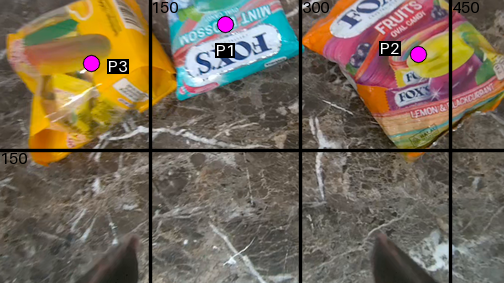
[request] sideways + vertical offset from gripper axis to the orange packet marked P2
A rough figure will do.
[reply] 14 cm right, then 3 cm up.
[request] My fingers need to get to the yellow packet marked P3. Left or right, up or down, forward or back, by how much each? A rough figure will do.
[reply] 15 cm left, then 2 cm up, then 16 cm forward.
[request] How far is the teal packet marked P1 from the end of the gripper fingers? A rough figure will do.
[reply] 21 cm.
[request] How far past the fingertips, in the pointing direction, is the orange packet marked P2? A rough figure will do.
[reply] 14 cm.
